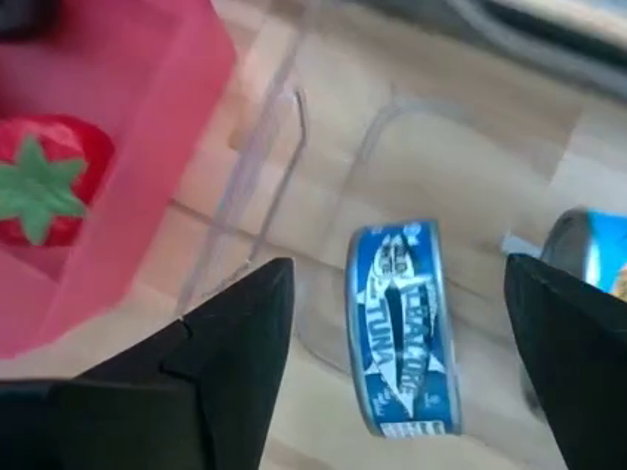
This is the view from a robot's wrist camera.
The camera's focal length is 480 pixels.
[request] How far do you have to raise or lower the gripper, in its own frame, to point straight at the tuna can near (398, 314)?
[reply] Move the gripper 1.5 inches down.
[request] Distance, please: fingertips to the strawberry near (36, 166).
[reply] That's about 7.4 inches.
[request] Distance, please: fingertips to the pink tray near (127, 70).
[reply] That's about 9.0 inches.
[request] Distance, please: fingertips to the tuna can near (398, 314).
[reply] That's about 2.2 inches.
